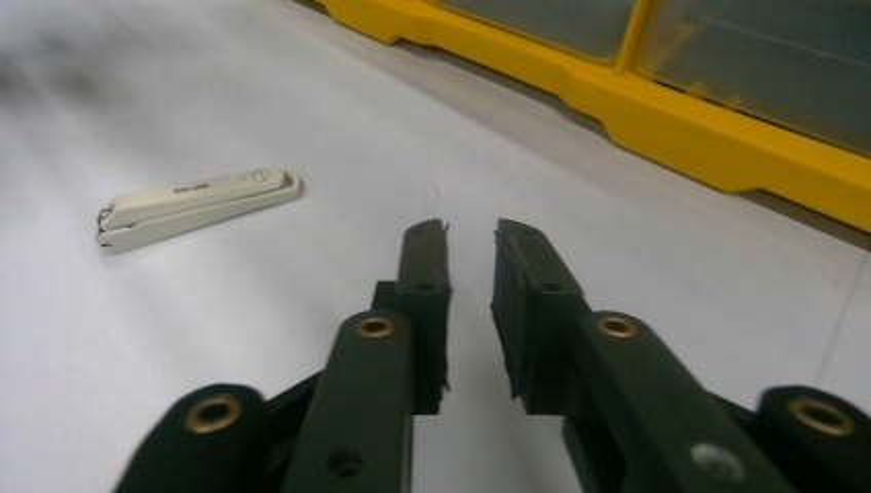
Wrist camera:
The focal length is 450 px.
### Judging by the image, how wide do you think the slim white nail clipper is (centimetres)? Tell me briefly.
Roughly 1.5 centimetres.

